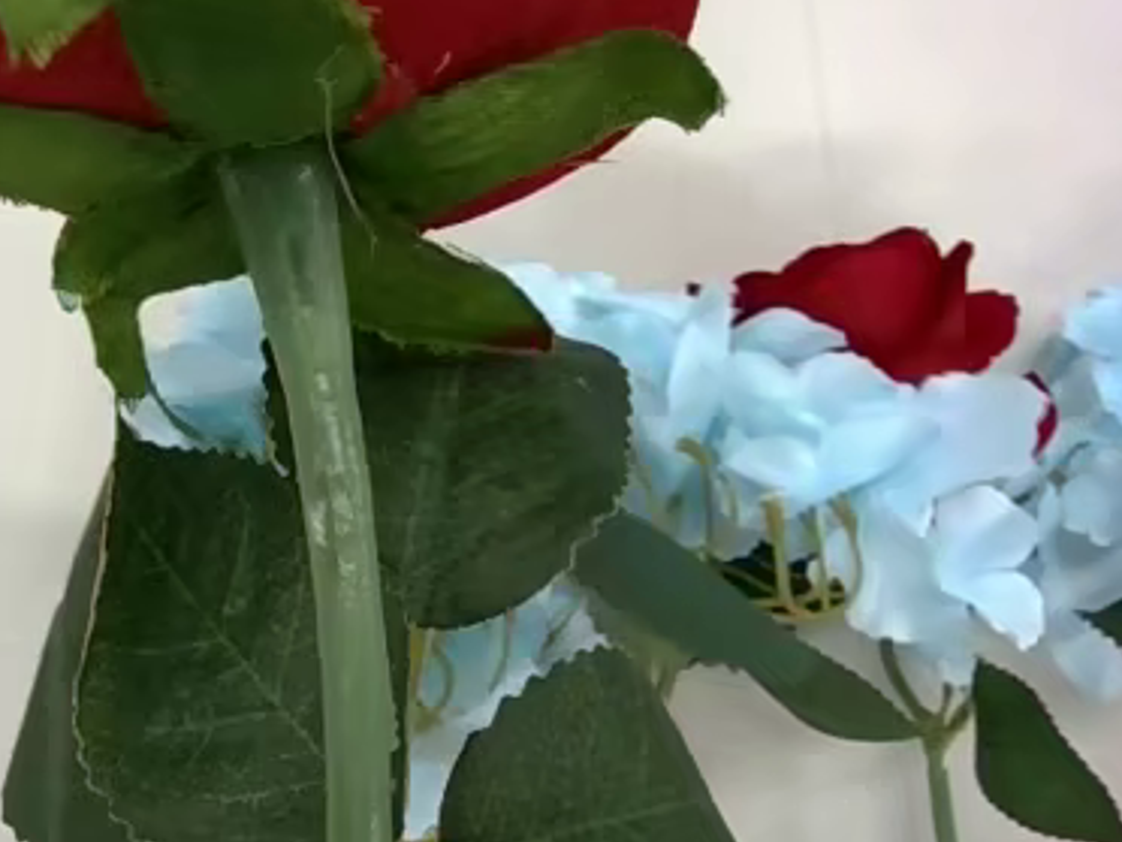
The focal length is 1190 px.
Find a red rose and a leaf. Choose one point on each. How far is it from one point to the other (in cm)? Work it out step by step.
Red rose: at (909, 306), depth ≈ 30.1 cm
Leaf: at (1020, 755), depth ≈ 28.7 cm
Difference across the image ≈ 11.4 cm
Depth difference = 30.1 - 28.7 = 1.4 cm
Total distance = √(difference across the image² + depth difference²) = √(11.4² + 1.4²) = 11.5 cm
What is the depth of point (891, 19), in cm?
38.7
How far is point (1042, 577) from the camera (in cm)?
32.9
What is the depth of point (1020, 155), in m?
0.399
